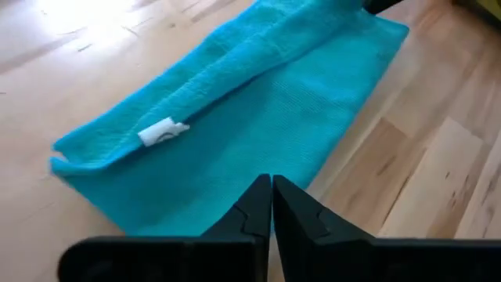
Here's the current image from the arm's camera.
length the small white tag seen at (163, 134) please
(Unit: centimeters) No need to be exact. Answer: 3cm.
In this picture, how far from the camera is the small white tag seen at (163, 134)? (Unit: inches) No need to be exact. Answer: 6in.
